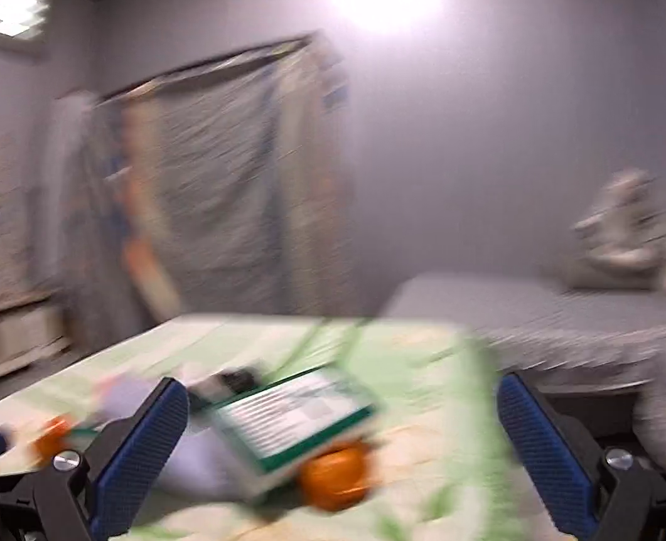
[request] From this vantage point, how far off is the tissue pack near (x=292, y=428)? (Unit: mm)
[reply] 317 millimeters.
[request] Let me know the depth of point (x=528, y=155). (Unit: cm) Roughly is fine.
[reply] 181 centimeters.
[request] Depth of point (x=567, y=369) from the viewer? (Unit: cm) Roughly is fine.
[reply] 96 centimeters.
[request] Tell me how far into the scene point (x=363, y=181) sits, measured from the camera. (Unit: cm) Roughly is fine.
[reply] 207 centimeters.
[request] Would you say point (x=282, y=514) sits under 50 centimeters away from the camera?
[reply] Yes.
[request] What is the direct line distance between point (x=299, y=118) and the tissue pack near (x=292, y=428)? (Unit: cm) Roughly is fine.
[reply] 149 centimeters.
